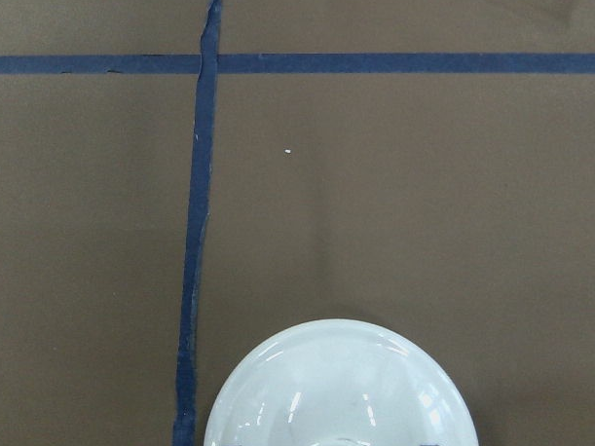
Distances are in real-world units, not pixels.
how far point x=234, y=411 from point x=94, y=72 Answer: approx. 17.1cm
please estimate depth for point x=94, y=72 Answer: approx. 22.2cm
Checking: how far is point x=176, y=431 from my camera right now? Answer: approx. 19.4cm
How much distance separates the camera from point x=50, y=315? Answer: approx. 20.6cm
Depth estimate for point x=142, y=309, please. Answer: approx. 20.3cm
How far is point x=240, y=399 from where the picture was taken? Answer: approx. 18.2cm
If you stretched a string from point x=142, y=309 straight to point x=176, y=431, how long would it be? Answer: approx. 5.5cm
